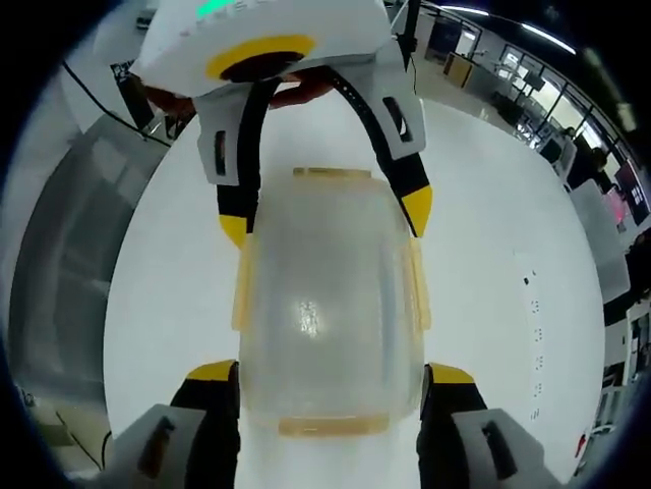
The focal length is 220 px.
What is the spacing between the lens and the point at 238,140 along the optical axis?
0.320 ft

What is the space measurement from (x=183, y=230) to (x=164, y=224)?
4.1 cm

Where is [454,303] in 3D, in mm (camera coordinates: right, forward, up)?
(135, 198, -47)

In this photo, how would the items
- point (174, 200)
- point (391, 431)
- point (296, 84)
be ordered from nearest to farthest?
point (391, 431), point (174, 200), point (296, 84)

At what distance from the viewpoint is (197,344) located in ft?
0.55

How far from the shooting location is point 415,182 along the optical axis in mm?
111

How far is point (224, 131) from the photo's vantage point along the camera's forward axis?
9.4 cm

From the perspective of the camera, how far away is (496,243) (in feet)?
0.76

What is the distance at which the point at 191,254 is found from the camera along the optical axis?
0.20 meters

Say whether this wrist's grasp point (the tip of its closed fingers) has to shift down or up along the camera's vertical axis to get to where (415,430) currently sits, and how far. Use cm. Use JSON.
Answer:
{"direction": "down", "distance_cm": 11.0}

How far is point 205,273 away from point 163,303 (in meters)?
0.07

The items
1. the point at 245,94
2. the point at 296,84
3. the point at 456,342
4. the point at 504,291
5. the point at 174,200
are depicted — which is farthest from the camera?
the point at 296,84

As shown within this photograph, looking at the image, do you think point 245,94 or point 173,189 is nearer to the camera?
point 245,94

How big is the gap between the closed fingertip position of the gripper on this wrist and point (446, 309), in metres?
0.13

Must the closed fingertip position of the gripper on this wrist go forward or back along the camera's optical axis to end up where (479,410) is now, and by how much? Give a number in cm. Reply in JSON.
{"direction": "back", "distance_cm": 7.8}

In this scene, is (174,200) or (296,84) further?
(296,84)

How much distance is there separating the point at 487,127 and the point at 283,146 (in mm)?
568

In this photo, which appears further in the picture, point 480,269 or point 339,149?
point 339,149

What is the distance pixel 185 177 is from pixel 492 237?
17.76 inches

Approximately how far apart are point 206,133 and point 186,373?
0.676 ft

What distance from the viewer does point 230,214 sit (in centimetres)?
13.2

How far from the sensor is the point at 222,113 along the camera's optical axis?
0.275 ft

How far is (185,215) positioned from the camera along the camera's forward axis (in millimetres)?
224

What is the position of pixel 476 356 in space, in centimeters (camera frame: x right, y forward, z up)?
(16.2, 17.4, -10.5)

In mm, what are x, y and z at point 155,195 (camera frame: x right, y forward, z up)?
(-262, 238, 98)

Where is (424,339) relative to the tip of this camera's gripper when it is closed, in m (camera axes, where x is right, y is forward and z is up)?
(0.082, 0.054, -0.022)

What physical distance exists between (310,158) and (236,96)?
198 mm
